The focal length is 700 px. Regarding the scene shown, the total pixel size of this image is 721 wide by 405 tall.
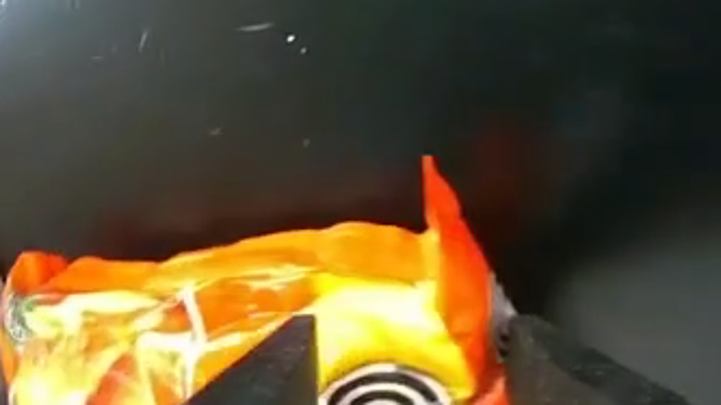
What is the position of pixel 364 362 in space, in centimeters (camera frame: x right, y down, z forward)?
(0.1, 2.4, 10.3)

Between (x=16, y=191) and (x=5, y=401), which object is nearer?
(x=16, y=191)

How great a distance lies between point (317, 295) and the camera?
0.346ft

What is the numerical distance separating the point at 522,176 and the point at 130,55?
0.248ft

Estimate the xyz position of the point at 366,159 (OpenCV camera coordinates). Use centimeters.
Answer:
(0.1, -0.7, 12.3)

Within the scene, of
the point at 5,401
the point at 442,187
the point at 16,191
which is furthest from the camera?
the point at 5,401

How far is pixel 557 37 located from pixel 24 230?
5.21 inches

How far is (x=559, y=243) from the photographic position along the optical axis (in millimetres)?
116

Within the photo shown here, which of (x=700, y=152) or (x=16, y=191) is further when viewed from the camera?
(x=16, y=191)

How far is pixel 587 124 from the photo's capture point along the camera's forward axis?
105mm

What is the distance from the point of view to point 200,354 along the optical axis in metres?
0.111

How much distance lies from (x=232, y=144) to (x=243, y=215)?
15 millimetres

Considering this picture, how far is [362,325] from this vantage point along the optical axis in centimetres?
10.3

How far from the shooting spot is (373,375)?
4.07 inches

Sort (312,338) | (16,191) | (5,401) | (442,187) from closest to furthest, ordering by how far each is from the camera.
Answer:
(312,338) < (442,187) < (16,191) < (5,401)

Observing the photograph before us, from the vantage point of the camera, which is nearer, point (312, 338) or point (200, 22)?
point (312, 338)

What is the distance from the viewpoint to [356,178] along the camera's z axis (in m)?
0.125

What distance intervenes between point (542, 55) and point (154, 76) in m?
0.071

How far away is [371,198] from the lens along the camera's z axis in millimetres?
126

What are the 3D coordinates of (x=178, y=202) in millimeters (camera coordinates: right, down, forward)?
(-38, 0, 144)

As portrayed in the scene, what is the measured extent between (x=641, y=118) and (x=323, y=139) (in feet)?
0.171

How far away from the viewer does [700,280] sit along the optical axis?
10.9cm
